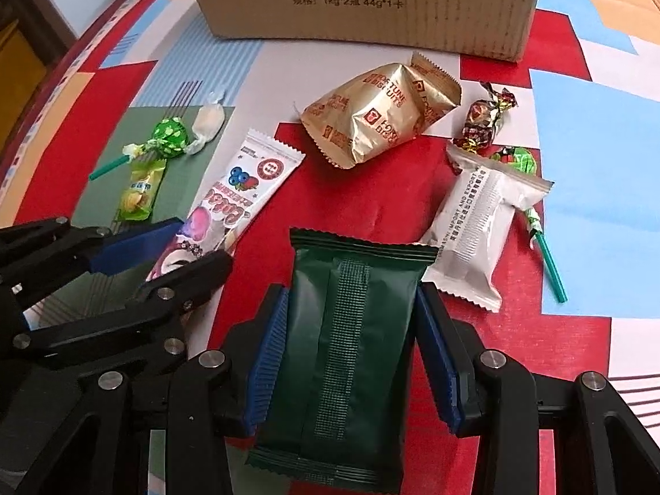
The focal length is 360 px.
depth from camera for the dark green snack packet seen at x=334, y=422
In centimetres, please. 9.6
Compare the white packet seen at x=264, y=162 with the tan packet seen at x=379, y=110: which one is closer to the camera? tan packet
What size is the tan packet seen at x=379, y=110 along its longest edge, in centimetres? 7.5
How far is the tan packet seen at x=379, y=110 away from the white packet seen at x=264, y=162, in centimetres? 7.0
